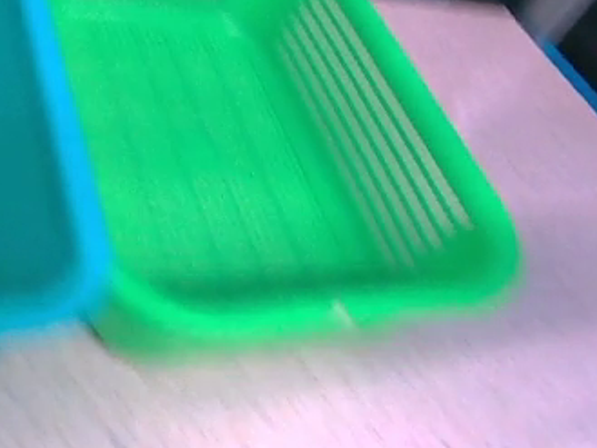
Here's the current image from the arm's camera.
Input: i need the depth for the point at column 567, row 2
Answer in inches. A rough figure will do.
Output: 35in
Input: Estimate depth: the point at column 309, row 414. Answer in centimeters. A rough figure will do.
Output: 40cm
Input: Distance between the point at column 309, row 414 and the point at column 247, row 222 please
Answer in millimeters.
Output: 133mm
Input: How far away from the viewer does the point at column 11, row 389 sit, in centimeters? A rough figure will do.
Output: 33cm
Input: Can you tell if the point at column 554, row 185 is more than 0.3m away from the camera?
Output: Yes
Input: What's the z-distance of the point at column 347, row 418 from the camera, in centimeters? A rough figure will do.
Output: 41cm
